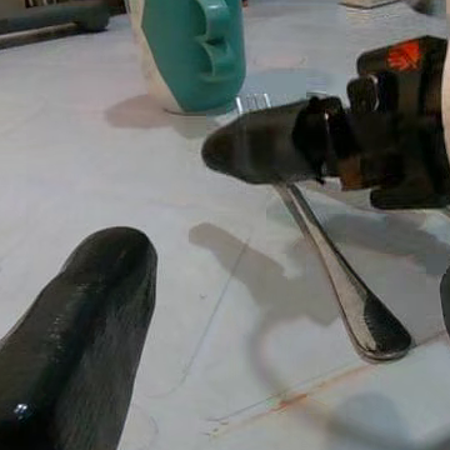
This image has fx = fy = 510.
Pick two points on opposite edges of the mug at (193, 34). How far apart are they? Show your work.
Physical size ≈ 7.5 cm
Endpoints: (137, 39), (243, 31)
Apparent size = √((243 − 137)² + (39 − 31)²) = 106 px
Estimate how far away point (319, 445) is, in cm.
14.8
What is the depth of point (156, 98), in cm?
37.5
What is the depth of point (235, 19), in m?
0.332
